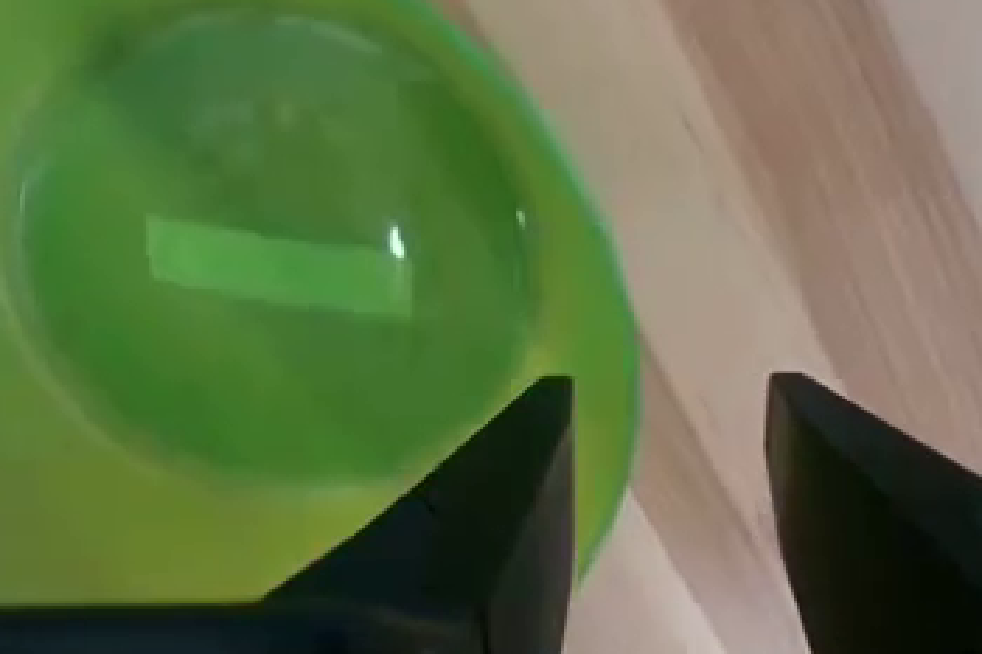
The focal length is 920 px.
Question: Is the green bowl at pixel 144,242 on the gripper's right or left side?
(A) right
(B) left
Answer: B

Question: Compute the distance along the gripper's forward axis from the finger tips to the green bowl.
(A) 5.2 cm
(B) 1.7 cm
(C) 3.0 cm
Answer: A

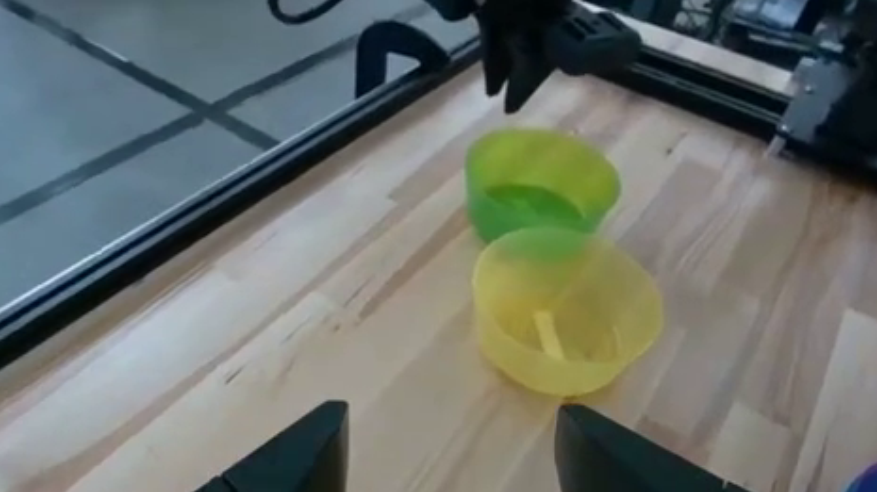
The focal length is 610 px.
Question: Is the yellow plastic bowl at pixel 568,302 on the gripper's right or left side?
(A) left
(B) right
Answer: B

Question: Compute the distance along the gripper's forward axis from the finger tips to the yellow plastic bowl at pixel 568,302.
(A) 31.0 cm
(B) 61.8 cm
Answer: A

